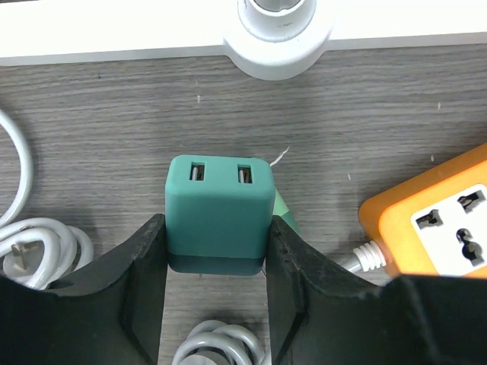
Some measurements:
If the orange power strip stays put, which way does the green plug go to reach it, right or left?
A) right
B) left

A

Based on the photo, is the green plug narrow enough to grip with fingers that open to 2 inches?
A) No
B) Yes

B

